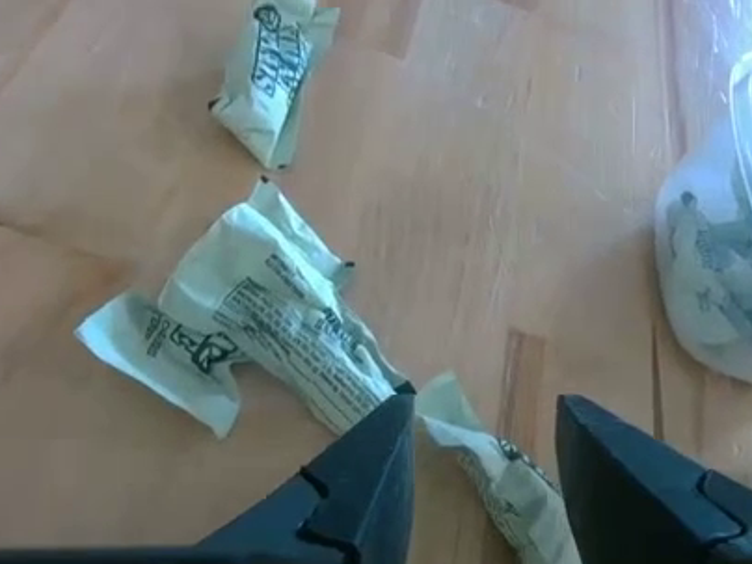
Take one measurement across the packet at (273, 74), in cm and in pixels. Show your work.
Actual size ≈ 1.9 cm
Edges: (230, 59), (304, 85)
Apparent size = √((304 − 230)² + (85 − 59)²) = 78 px
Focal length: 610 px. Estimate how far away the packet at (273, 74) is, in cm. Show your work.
Depth = focal length × actual size / apparent size = 610 × 1.9 / 78 = 14.9 cm
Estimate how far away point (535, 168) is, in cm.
18.4
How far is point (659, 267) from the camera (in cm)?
17.8
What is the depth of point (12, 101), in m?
0.138
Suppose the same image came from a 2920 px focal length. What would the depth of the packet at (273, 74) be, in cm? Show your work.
Depth = focal length × actual size / apparent size = 2920 × 1.9 / 78 = 71.1 cm
